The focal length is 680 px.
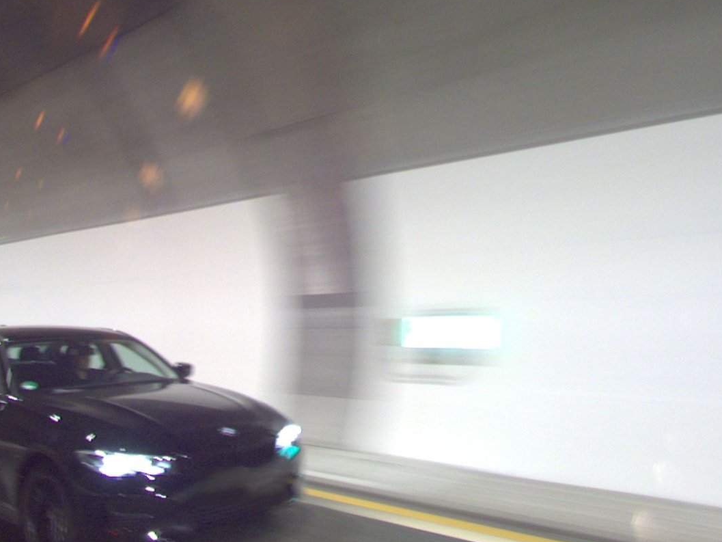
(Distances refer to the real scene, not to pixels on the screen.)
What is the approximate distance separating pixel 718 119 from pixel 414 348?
347 centimetres

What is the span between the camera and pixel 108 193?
34.3 ft

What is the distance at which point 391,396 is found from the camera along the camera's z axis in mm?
7430

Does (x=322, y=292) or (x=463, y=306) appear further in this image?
(x=322, y=292)

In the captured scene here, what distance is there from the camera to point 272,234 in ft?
28.4

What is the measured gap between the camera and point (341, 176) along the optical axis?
783 cm

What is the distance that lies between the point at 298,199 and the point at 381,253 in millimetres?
1336

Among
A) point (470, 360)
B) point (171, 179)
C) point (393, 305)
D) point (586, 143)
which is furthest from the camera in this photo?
point (171, 179)

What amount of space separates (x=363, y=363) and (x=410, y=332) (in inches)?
28.5

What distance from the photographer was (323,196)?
8.06m

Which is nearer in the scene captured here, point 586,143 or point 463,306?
point 586,143

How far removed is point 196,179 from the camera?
922cm

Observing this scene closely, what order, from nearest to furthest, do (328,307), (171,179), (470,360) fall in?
1. (470,360)
2. (328,307)
3. (171,179)

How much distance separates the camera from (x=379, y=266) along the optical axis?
7695 mm

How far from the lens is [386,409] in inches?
291

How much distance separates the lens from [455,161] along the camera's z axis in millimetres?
6912

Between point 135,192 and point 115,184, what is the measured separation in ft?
1.47

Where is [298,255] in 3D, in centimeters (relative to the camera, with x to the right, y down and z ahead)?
(-77, -19, 842)

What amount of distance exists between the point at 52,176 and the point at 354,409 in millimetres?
6780

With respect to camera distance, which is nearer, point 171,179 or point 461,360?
point 461,360

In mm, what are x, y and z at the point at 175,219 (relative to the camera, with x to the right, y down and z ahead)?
(-2670, -712, 9735)

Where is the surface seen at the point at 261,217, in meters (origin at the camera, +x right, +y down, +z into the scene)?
(-1.27, -0.66, 8.71)

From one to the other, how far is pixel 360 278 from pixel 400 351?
976 mm
